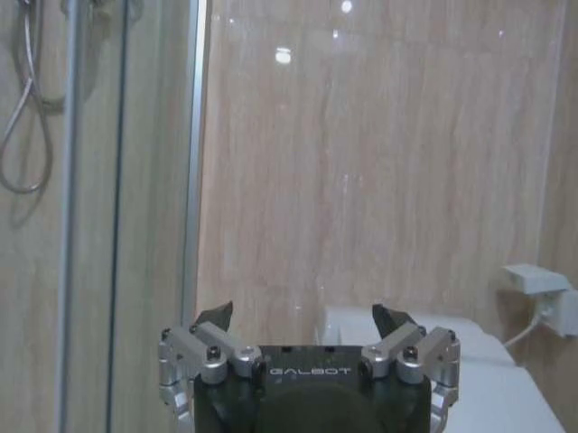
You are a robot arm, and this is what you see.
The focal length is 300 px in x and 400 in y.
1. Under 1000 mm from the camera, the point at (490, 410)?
Yes
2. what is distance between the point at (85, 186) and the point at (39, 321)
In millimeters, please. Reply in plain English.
Straight-line distance, the point at (85, 186) to the point at (39, 321): 312 mm.
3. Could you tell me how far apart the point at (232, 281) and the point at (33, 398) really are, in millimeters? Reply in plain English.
The distance from the point at (232, 281) to the point at (33, 398) is 596 mm.
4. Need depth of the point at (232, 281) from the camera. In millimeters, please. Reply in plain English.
The camera sees the point at (232, 281) at a depth of 854 mm.
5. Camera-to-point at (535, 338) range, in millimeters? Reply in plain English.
The point at (535, 338) sits 874 mm from the camera.
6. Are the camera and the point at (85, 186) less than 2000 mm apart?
Yes
